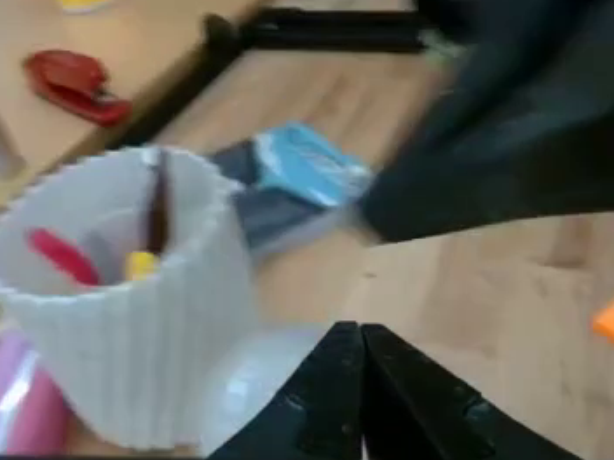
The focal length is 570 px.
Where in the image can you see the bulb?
(259, 380)

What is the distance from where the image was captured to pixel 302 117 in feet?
1.83

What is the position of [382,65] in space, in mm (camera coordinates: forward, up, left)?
(619, 177, -81)

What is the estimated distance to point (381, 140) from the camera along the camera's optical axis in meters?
0.50

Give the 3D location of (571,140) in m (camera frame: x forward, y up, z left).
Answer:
(0.130, 0.020, -0.060)

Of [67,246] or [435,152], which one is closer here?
[435,152]

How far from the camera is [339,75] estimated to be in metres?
0.61

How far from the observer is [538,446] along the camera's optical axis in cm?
6.1

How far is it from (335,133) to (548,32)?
1.266 ft

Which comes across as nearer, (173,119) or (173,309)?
(173,309)

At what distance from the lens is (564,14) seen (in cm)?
14.1

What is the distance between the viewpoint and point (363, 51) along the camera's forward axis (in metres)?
0.65

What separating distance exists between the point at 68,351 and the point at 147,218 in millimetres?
72

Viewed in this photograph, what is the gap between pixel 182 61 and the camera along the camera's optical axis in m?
0.70

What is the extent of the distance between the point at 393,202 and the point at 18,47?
879 mm

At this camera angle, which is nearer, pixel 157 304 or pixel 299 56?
pixel 157 304

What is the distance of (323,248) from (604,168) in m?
0.27

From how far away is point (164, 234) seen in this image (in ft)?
0.90
